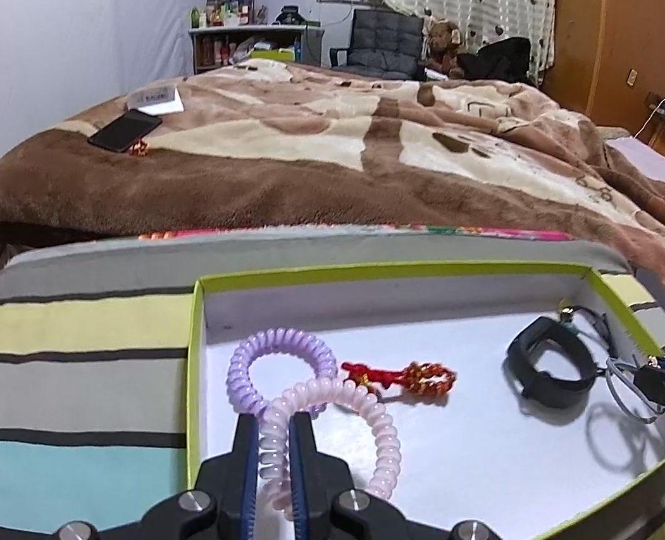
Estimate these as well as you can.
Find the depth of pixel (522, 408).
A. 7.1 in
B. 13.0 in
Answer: A.
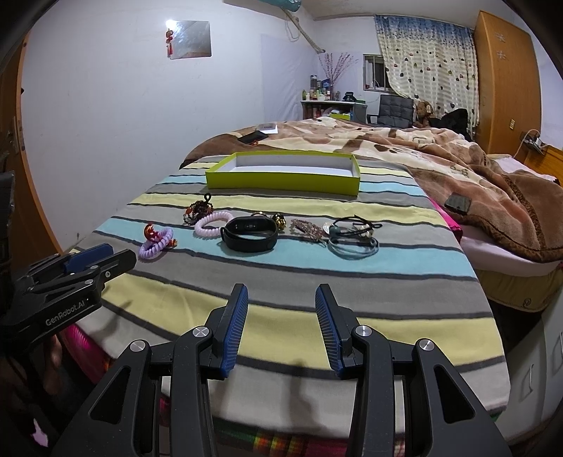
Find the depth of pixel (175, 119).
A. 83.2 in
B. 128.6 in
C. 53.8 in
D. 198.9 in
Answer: C.
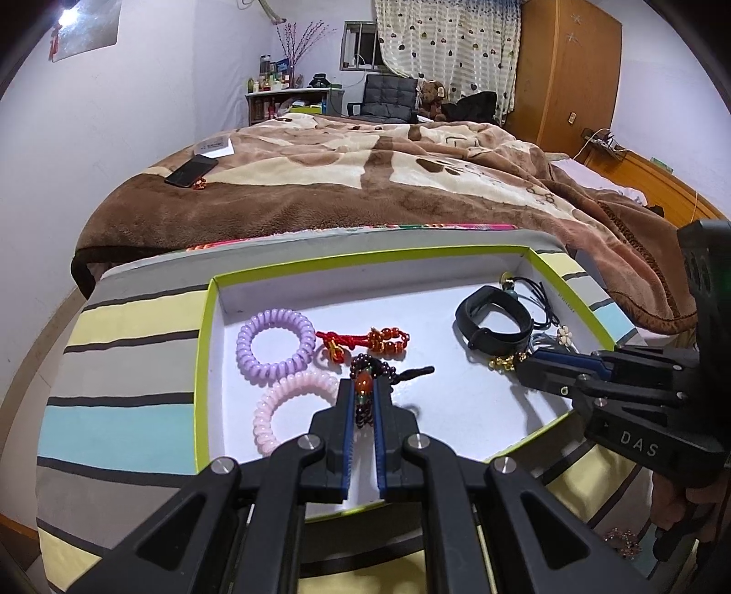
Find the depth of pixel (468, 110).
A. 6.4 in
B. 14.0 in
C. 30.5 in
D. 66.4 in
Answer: D.
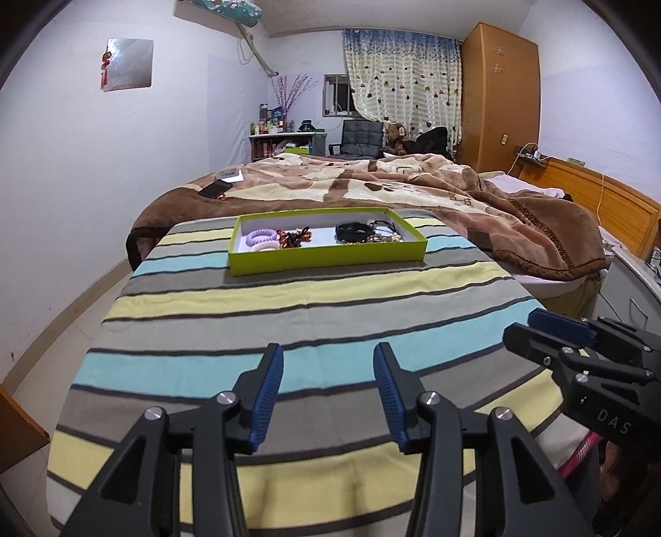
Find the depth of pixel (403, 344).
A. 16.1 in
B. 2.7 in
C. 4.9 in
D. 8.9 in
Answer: D.
